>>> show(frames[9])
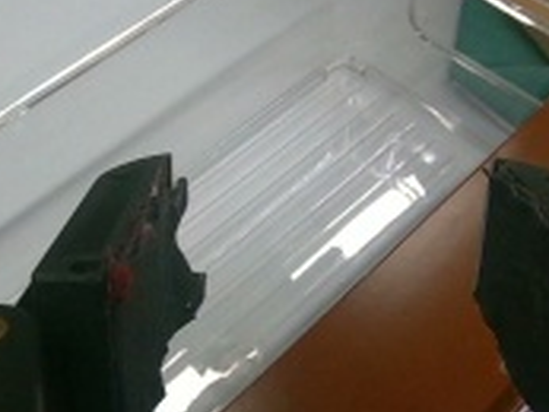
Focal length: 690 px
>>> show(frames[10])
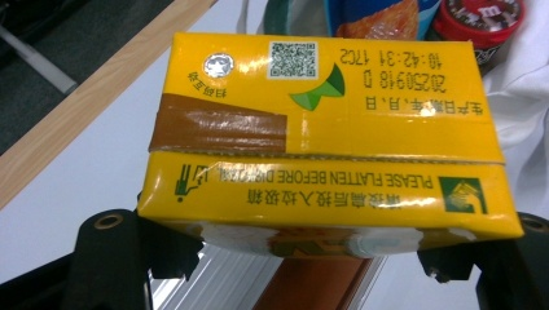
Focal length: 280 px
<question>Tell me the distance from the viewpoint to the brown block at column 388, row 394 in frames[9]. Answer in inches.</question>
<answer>6.3 inches</answer>
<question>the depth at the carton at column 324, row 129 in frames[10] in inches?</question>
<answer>2.7 inches</answer>
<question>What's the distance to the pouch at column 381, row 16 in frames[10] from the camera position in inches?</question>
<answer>8.3 inches</answer>
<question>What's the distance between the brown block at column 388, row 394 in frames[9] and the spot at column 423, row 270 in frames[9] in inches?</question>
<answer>1.3 inches</answer>
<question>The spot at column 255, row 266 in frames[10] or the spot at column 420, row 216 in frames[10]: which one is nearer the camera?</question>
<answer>The spot at column 420, row 216 in frames[10]</answer>
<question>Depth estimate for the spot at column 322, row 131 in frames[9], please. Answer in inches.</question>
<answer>11.2 inches</answer>
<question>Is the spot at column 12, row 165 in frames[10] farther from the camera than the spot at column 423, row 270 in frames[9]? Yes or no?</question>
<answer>Yes</answer>
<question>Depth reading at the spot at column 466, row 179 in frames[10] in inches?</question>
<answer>2.5 inches</answer>
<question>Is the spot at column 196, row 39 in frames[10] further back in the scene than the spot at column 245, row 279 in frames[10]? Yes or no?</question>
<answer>No</answer>
